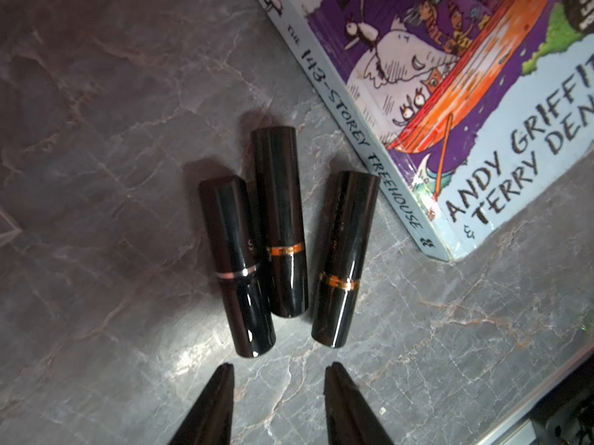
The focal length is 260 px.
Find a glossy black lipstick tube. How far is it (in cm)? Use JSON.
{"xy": [225, 200], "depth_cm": 10.3}
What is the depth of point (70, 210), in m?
0.106
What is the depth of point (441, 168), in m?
0.121
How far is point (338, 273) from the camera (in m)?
0.123
